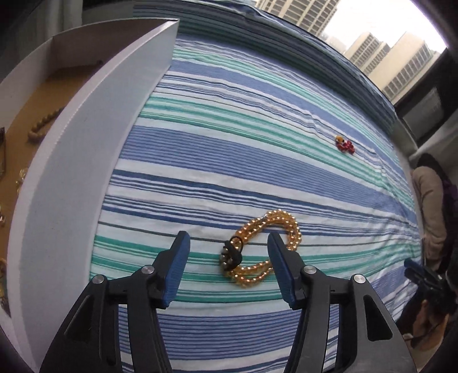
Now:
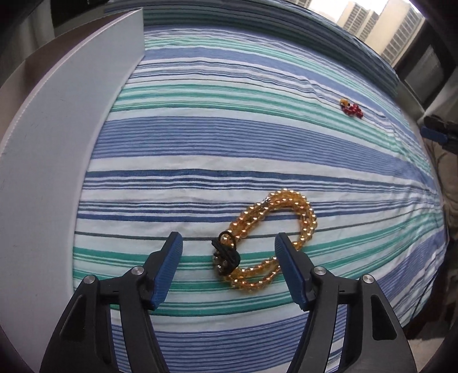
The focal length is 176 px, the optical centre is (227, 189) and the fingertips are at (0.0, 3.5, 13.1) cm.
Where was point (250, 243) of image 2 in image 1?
[249, 248]
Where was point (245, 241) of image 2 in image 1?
[245, 246]
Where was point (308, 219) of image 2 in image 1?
[294, 236]
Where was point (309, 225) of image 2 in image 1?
[295, 240]
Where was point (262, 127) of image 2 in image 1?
[267, 156]
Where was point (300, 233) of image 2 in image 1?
[287, 245]
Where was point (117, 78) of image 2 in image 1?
[148, 85]
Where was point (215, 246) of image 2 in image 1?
[227, 247]
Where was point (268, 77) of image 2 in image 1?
[277, 109]
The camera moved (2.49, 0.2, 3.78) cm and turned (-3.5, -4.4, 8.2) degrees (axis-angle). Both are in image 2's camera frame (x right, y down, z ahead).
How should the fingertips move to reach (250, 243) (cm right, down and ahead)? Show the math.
Same point in image 1: (249, 248)
Lens distortion: small
Corrected for the turn = (249, 248) rotated by (3.5, 4.4, -8.2) degrees = (270, 232)
Parallax in x = 270 - 250 = 20 px
Pixels from centre = 270 - 227 = 43 px
Depth = (focal length × move right - pixels from centre × move ahead) / parallax = (176 × 2.49 - 43 × 3.78) / 20 = (438.24 - 162.54) / 20 = 275.7 / 20 = 13.8 cm
Right of the camera ≈ 1.9 cm
Down from the camera ≈ 4.4 cm
From the fingertips = (right, down, depth) - fingertips = (1.9, 4.4, 13.8) - (0.0, 3.5, 13.1) = (1.9, 0.9, 0.7) cm
Between the fingers? maybe
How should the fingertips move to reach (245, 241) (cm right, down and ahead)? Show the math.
Same point in image 1: (245, 246)
Lens distortion: small
Corrected for the turn = (245, 246) rotated by (3.5, 4.4, -8.2) degrees = (266, 231)
Parallax in x = 266 - 245 = 21 px
Pixels from centre = 266 - 227 = 39 px
Depth = (focal length × move right - pixels from centre × move ahead) / parallax = (176 × 2.49 - 39 × 3.78) / 21 = (438.24 - 147.42) / 21 = 290.82 / 21 = 13.8 cm
Right of the camera ≈ 1.5 cm
Down from the camera ≈ 4.3 cm
From the fingertips = (right, down, depth) - fingertips = (1.5, 4.3, 13.8) - (0.0, 3.5, 13.1) = (1.5, 0.8, 0.7) cm
Between the fingers? maybe
